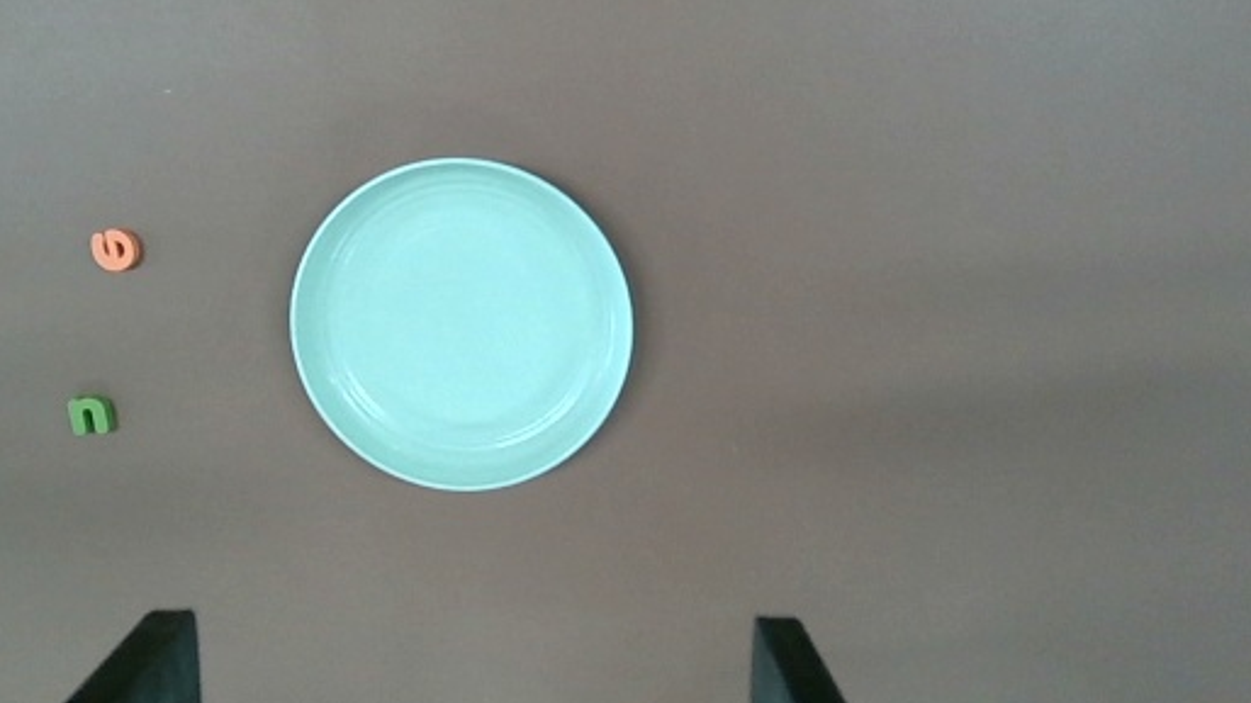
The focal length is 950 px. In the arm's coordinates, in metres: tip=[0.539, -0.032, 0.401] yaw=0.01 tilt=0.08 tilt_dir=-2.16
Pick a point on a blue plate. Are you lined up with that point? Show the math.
Blue plate: at (461, 305)
Where the gripper would land: (552, 274)
Offset right in the picture ~ -0.054 m
Offset up in the picture ~ -0.019 m
Picture right, in the arm's axes = (cos(yaw), sin(yaw)) = (cos(0.01), sin(0.01)) = (1.000, 0.010)
Picture up, in the arm's axes = (-sin(yaw), cos(yaw)) = (-0.010, 1.000)
Move = offset right * picture right + offset up * picture up = -0.054 * (1.000, 0.010) + (-0.019) * (-0.010, 1.000) = (-0.054, -0.020) m
Target = tip + move = (0.539, -0.032) + (-0.054, -0.020) = (0.485, -0.052) m
Length of the move = sqrt((-0.054)**2 + (-0.020)**2) = 0.058 m
Lined up (within 0.02 m)? 0.058 >= 0.02, so no
